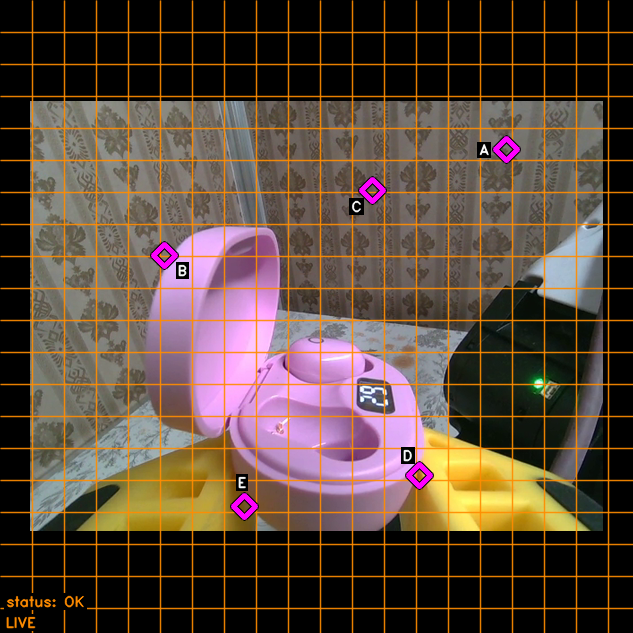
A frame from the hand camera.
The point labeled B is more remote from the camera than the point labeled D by 60.6 cm.
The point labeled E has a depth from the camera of 7.0 cm.
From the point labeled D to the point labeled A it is 67.4 cm.
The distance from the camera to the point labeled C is 71.6 cm.
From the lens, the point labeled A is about 58.4 cm away.
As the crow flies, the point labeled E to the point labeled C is 72.2 cm.
